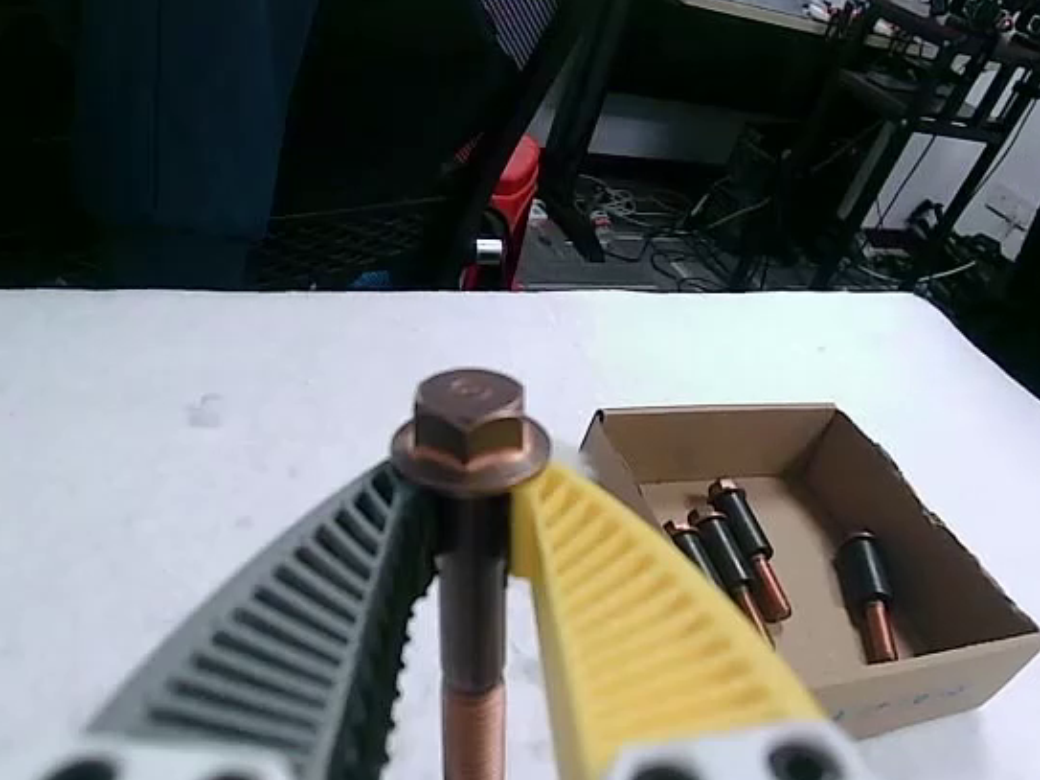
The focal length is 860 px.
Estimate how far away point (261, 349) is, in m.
0.444
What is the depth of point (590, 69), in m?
2.046
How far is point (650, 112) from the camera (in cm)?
235.3
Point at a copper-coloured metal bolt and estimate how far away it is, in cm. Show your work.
Location: (730, 499)
Opposite edges: (720, 480), (785, 617)
Span in pixels = sqrt((785 - 720)^2 + (617 - 480)^2) = 152 px
Actual span ≈ 6.8 cm
Distance = focal length * actual span / span in pixels = 860 * 6.8 / 152 = 38.5 cm
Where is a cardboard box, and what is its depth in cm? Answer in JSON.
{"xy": [818, 483], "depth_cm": 45.2}
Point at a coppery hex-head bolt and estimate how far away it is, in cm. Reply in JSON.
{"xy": [470, 445], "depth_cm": 11.2}
